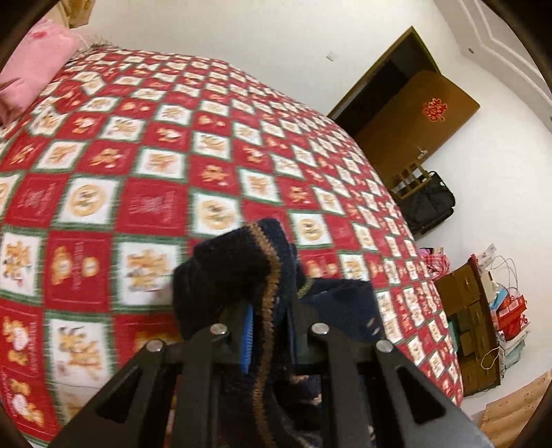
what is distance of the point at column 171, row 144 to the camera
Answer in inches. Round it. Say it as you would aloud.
Twelve inches
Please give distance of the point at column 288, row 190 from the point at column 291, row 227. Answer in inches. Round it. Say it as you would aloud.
Four inches
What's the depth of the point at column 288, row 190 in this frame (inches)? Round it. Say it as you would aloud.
Sixteen inches
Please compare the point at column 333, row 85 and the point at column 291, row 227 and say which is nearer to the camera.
The point at column 291, row 227
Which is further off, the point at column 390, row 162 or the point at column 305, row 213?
The point at column 390, row 162
